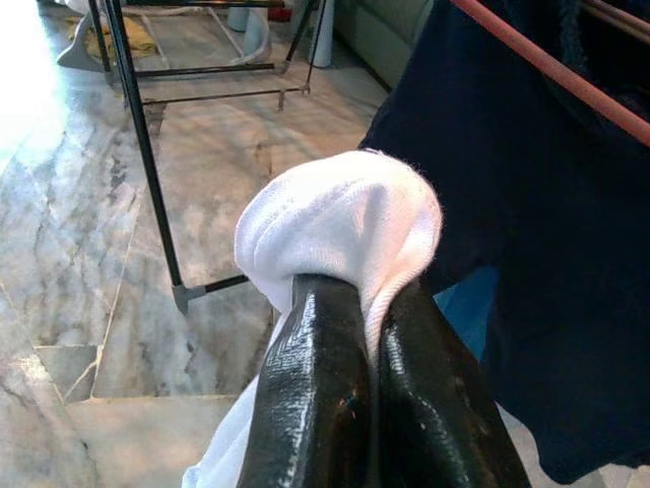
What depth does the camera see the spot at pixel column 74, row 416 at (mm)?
The spot at pixel column 74, row 416 sits 661 mm from the camera.
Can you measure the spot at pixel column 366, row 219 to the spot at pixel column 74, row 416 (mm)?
As the crow flies, the spot at pixel column 366, row 219 to the spot at pixel column 74, row 416 is 775 mm.
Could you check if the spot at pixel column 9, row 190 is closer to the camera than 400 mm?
No.
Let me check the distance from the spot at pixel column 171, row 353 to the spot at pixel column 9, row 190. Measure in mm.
The distance separating the spot at pixel column 171, row 353 and the spot at pixel column 9, row 190 is roughly 535 mm.
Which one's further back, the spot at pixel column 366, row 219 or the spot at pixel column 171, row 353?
Of the spot at pixel column 366, row 219 and the spot at pixel column 171, row 353, the one with the larger depth is the spot at pixel column 171, row 353.
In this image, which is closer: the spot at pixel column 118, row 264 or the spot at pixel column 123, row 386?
The spot at pixel column 118, row 264 and the spot at pixel column 123, row 386 differ in depth, and the closer of them is the spot at pixel column 123, row 386.
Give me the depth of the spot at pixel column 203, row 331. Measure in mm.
Along the camera's viewing axis, the spot at pixel column 203, row 331 is 791 mm out.
